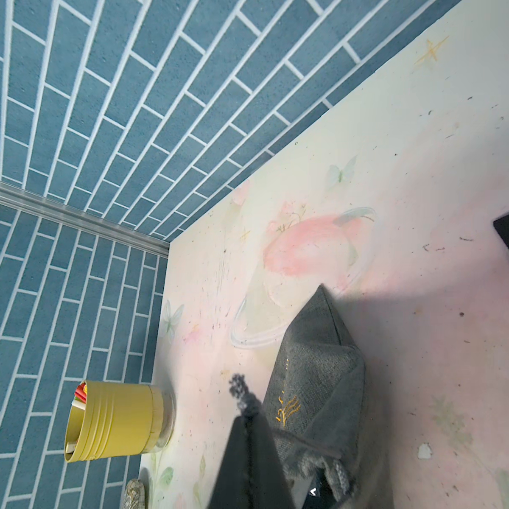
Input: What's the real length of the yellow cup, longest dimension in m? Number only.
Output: 0.178
